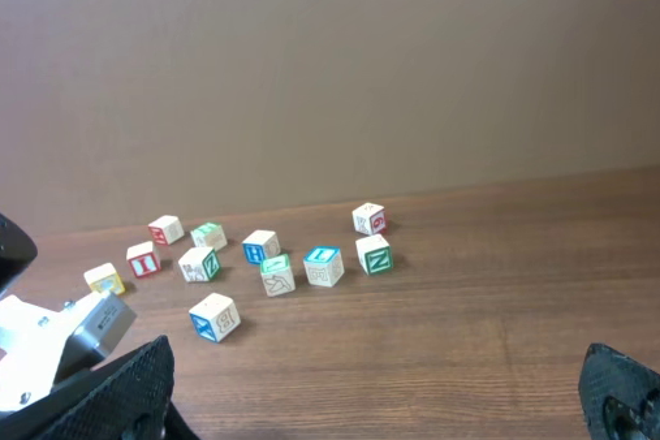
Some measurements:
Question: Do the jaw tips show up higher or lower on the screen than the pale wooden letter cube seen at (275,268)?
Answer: lower

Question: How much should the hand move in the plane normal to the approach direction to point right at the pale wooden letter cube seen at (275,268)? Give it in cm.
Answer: 11 cm left / 17 cm down

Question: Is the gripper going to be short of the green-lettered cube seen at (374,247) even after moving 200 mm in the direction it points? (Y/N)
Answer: Y

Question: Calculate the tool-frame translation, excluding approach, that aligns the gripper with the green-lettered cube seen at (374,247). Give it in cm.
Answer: 1 cm left / 15 cm down

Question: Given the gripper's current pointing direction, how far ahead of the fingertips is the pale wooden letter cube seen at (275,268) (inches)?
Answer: around 12 in

